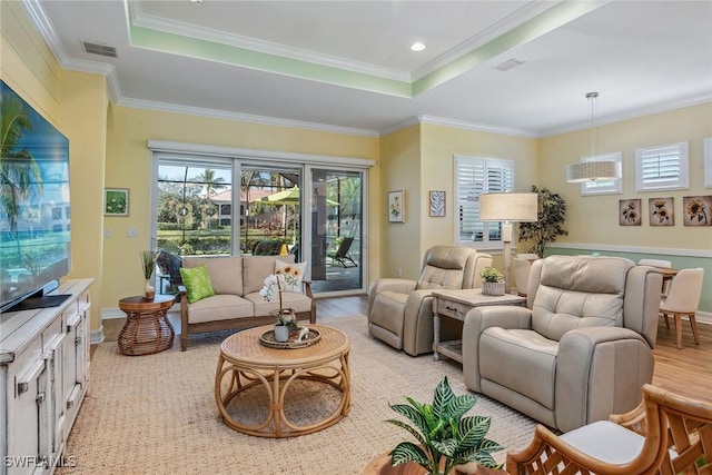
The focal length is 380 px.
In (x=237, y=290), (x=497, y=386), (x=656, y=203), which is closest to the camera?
(x=497, y=386)

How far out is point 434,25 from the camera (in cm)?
371

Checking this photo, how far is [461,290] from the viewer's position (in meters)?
3.55

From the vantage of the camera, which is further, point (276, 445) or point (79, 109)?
point (79, 109)

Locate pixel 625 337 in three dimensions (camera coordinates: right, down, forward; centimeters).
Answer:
(156, 58, 221)

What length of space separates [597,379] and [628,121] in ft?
17.1

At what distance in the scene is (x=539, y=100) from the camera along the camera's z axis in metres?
5.18

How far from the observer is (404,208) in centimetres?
630

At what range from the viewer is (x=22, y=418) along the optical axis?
1.39 metres

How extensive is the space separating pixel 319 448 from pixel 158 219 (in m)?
4.39

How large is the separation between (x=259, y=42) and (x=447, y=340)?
11.9 ft

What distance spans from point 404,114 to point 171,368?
14.8 ft

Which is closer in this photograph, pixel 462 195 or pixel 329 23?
pixel 329 23

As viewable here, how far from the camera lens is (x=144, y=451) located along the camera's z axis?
211cm

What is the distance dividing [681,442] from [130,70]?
5107 mm

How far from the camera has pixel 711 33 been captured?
3377 mm

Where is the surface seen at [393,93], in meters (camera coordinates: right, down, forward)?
(0.48, -1.85, 4.95)

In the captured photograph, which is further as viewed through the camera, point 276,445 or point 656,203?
point 656,203

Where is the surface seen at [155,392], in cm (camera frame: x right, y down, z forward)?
(-149, 115, 284)

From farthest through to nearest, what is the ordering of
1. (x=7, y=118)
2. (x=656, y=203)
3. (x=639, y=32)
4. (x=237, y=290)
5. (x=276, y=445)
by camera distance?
(x=656, y=203)
(x=237, y=290)
(x=639, y=32)
(x=276, y=445)
(x=7, y=118)

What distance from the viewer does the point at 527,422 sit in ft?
7.93

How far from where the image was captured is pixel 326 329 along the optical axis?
2926 mm

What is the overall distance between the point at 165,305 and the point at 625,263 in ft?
12.7
